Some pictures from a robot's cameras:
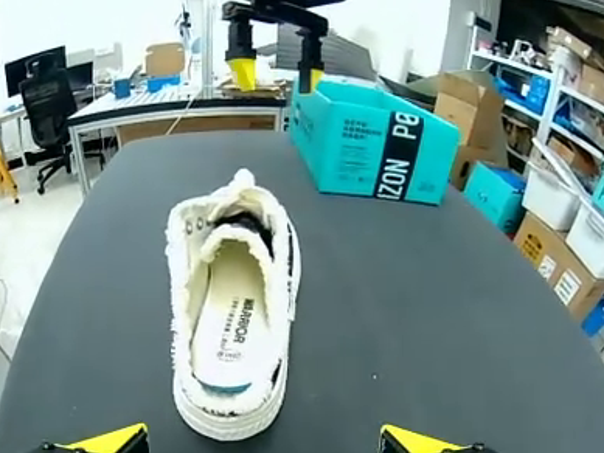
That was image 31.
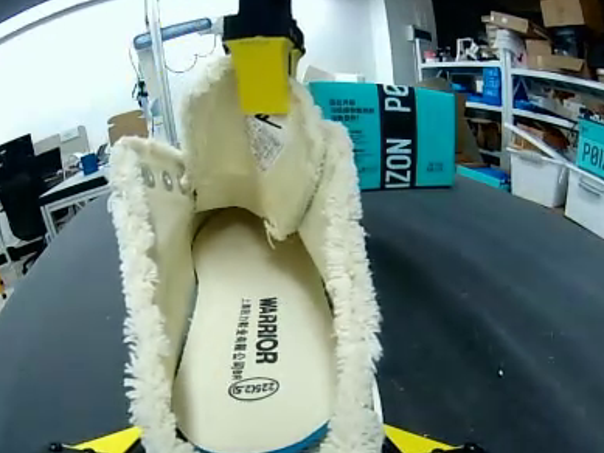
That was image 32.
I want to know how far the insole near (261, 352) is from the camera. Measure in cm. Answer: 10.5 cm
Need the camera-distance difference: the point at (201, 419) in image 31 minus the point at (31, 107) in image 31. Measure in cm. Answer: -158.0 cm
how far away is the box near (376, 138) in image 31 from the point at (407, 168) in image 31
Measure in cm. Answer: 7.5 cm
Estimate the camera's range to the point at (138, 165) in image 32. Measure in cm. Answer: 11.2 cm
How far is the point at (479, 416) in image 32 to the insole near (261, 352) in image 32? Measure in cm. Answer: 9.6 cm
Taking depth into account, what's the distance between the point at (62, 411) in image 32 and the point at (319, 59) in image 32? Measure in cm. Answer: 366.8 cm
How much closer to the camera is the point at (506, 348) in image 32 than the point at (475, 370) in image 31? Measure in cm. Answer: 11.3 cm
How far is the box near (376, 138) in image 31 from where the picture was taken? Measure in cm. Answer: 47.0 cm
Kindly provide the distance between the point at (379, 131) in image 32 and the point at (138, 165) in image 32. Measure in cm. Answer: 35.6 cm
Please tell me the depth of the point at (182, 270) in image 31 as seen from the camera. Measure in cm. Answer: 20.0 cm
